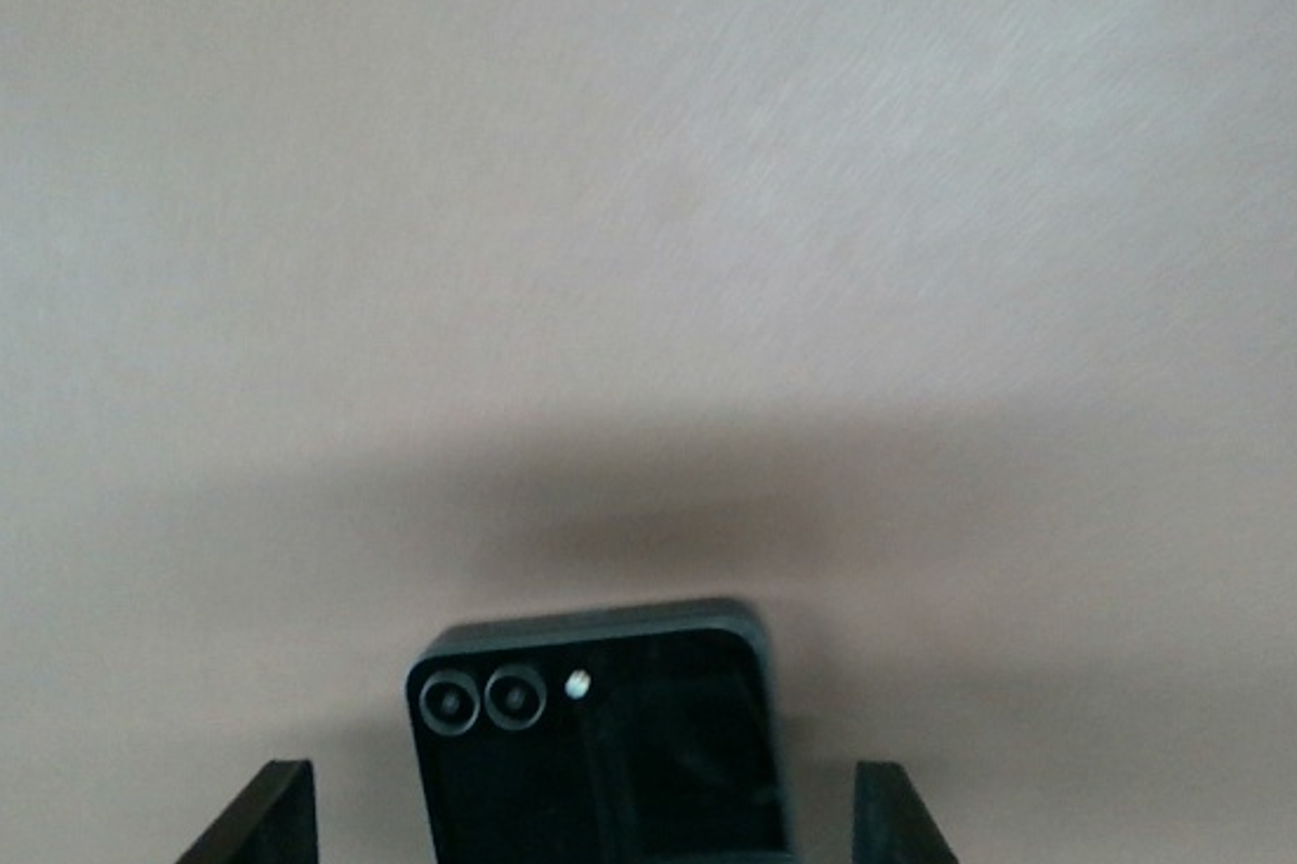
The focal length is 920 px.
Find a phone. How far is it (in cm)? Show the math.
Location: (596, 747)
Edge pixels: (431, 831), (784, 792)
Size in the image = √((784 - 431)² + (831 - 792)²) = 355 px
Physical size ≈ 6.8 cm
Distance = focal length × physical size / size in the image = 920 × 6.8 / 355 = 17.6 cm
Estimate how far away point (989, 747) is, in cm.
17.5
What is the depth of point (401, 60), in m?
0.171
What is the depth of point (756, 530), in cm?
17.6
